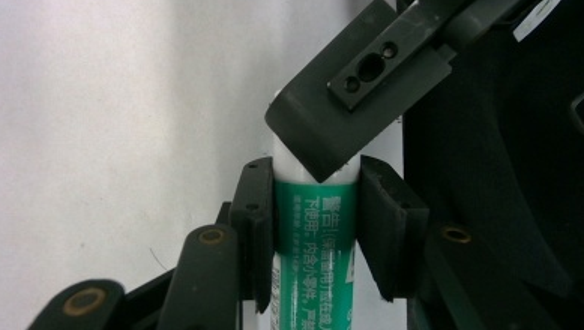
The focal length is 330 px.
<question>How far is the glue stick seen at [314, 234] from me, looking through this camera?
(A) 7.1 inches (B) 3.3 inches</question>
<answer>B</answer>
<question>What's the z-distance of the spot at [287, 69] from the camera?
(A) 5.8 inches (B) 11.6 inches</question>
<answer>A</answer>
<question>The spot at [60, 39] closer than 9 inches to the lens?
(A) No (B) Yes</question>
<answer>B</answer>
<question>Roughly how far is the glue stick seen at [314, 234] from the spot at [60, 39] in the actual scene?
(A) 7.1 inches (B) 10.4 inches (C) 4.9 inches</question>
<answer>C</answer>
<question>Depth to the spot at [81, 263], please.
(A) 9.8 inches (B) 4.9 inches</question>
<answer>B</answer>
<question>i need the depth for the spot at [216, 11]
(A) 11.9 inches (B) 5.5 inches (C) 55.6 inches (D) 25.8 inches</question>
<answer>B</answer>
<question>From the viewpoint of this shot, is the spot at [96, 252] under 10 inches away?
(A) No (B) Yes</question>
<answer>B</answer>
<question>Find the distance between the spot at [258, 104] and the spot at [96, 252].
(A) 2.4 inches (B) 3.5 inches</question>
<answer>B</answer>
